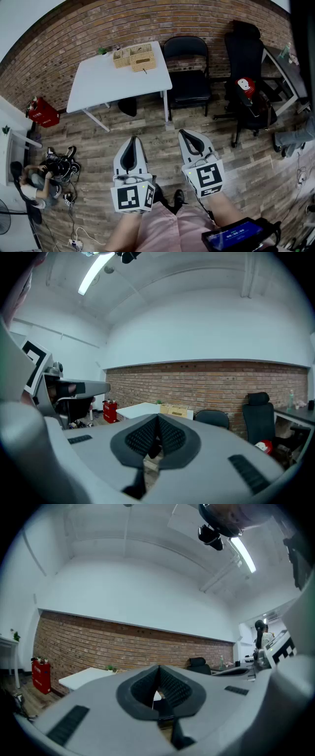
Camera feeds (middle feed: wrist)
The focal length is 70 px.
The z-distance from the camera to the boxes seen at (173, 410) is 0.71 m.
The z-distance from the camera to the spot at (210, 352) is 0.78 m.
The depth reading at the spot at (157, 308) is 1.27 m.
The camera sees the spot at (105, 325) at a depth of 2.06 m.
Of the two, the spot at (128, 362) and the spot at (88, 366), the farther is the spot at (88, 366).
